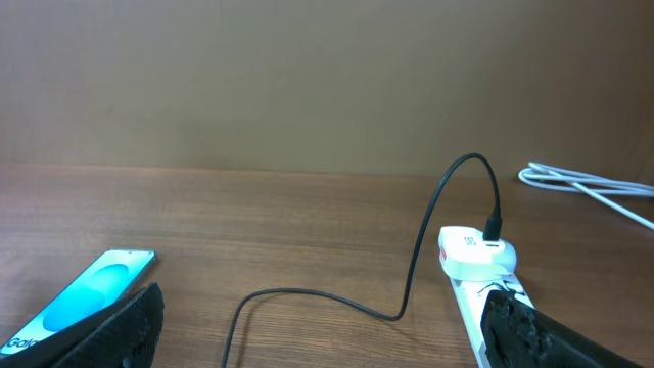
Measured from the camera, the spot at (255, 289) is 0.361 meters away.
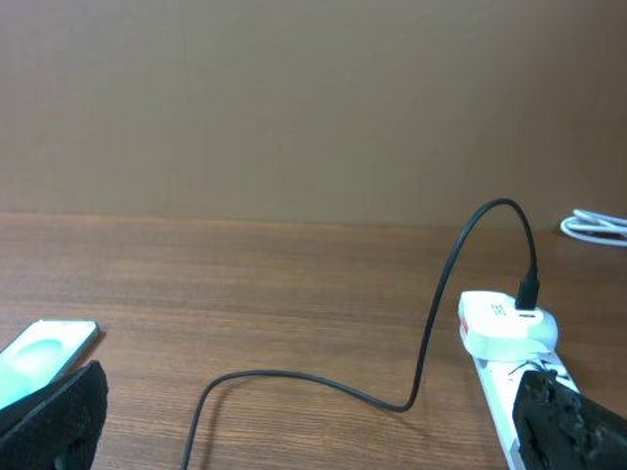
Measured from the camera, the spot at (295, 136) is 0.598 meters away.
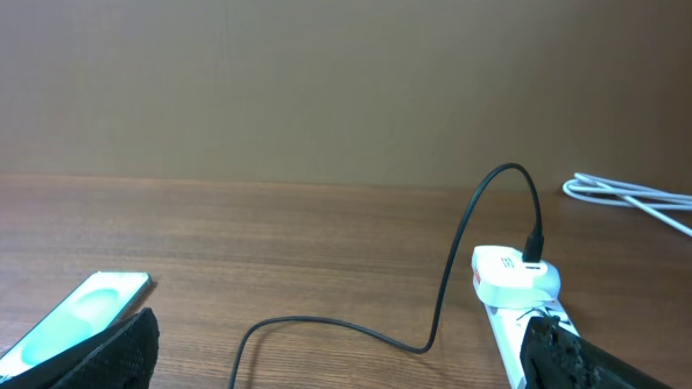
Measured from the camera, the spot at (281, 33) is 0.556 meters away.
